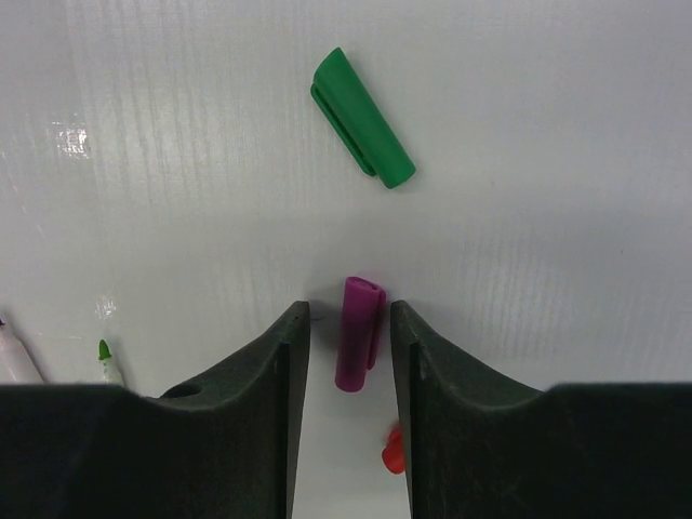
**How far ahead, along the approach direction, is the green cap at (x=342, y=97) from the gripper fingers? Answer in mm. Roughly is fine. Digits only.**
31

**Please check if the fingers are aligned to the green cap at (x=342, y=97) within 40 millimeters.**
No.

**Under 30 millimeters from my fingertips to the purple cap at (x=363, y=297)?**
Yes.

